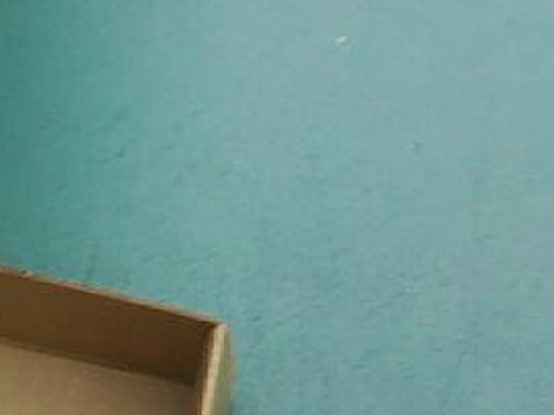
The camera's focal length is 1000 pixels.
<question>Depth to the spot at (188,135), please. (in metres) Just the number.</question>
<answer>0.488</answer>
<question>Depth to the spot at (428,49), please. (in metres) Just the number.</question>
<answer>0.516</answer>
<question>Depth to the spot at (491,106), please. (in metres) Just the number.</question>
<answer>0.504</answer>
<question>Depth to the spot at (212,226), please. (in metres) Just the number.</question>
<answer>0.468</answer>
<question>Depth to the spot at (292,190), please. (in metres) Just the number.</question>
<answer>0.479</answer>
<question>Depth to the spot at (241,391), please. (in metres) Just the number.</question>
<answer>0.436</answer>
